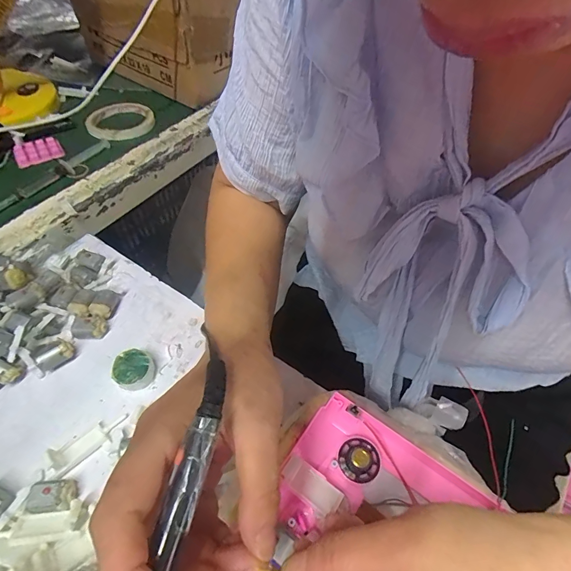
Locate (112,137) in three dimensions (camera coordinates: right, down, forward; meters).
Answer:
(-0.253, -0.216, 0.530)

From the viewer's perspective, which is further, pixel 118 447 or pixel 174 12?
pixel 174 12

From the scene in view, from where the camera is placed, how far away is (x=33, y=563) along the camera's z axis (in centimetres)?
22.5

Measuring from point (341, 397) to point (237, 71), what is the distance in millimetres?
265

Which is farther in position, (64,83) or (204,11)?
(64,83)

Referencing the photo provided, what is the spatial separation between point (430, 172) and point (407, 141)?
0.023 m

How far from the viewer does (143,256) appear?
103.0 cm

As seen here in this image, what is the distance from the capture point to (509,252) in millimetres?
203

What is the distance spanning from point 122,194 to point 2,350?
9.76 inches

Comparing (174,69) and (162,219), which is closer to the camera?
(174,69)

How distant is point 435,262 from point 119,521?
0.728ft

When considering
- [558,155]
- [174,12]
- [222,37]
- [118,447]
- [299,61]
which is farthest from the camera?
[222,37]

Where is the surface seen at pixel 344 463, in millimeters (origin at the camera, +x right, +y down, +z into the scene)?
(40, 122, 247)

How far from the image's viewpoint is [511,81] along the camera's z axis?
0.180 meters

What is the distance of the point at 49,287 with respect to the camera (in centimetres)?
36.2

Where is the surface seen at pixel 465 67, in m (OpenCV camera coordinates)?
(0.087, -0.106, 0.175)

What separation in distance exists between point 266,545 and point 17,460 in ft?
0.741

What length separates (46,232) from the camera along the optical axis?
411mm

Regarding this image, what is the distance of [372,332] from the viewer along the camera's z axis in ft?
1.175

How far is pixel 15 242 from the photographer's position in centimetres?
39.7

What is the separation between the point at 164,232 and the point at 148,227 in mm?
57

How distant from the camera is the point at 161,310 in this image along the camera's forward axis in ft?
1.192

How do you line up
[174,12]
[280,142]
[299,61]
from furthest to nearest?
[174,12], [280,142], [299,61]
